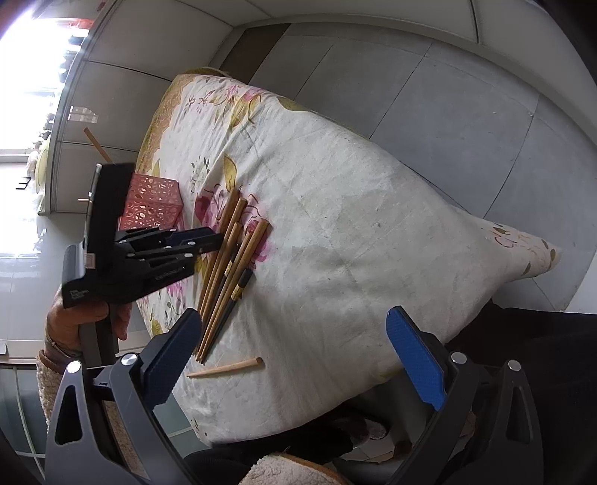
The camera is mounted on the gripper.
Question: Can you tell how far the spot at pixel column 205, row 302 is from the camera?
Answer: Roughly 274 millimetres from the viewpoint.

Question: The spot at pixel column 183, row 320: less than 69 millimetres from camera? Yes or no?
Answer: No

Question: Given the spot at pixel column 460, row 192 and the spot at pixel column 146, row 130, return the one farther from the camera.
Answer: The spot at pixel column 146, row 130 is further.

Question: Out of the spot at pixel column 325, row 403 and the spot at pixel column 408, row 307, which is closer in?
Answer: The spot at pixel column 408, row 307 is closer to the camera.

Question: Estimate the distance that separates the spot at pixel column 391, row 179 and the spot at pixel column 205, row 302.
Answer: roughly 252 millimetres

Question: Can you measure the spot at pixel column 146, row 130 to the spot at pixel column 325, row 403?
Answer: Estimated: 1274 millimetres.

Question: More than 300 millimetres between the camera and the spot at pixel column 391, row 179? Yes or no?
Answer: No

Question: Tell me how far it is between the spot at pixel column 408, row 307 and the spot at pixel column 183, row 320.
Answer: Somewhere around 126 millimetres.

